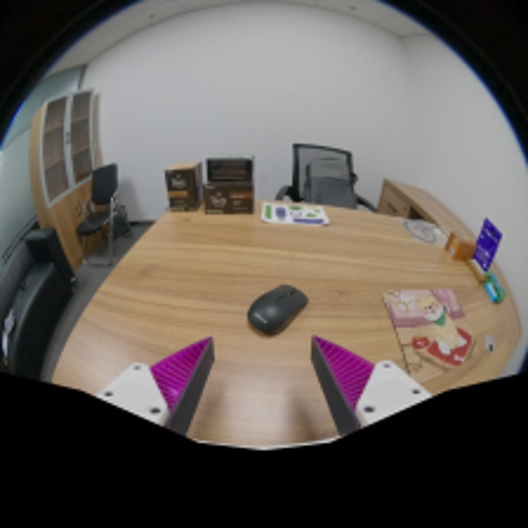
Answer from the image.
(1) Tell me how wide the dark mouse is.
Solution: about 5.4 cm
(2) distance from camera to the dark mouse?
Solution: about 29.6 cm
